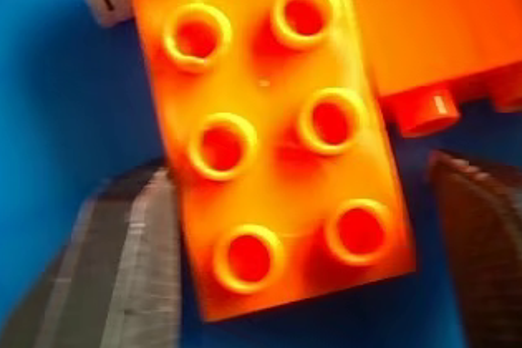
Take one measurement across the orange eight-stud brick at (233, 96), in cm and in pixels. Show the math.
Actual size ≈ 3.1 cm
Edges: (156, 114), (366, 66)
Size in the image = √((366 − 156)² + (114 − 66)²) = 215 px
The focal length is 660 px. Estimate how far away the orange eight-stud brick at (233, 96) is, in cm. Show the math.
Distance = focal length × actual size / size in the image = 660 × 3.1 / 215 = 9.5 cm
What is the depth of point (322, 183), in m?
0.09
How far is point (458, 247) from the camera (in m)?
0.09
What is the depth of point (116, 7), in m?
0.11
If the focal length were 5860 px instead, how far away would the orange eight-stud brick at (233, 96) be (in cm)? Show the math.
Distance = focal length × actual size / size in the image = 5860 × 3.1 / 215 = 84.5 cm
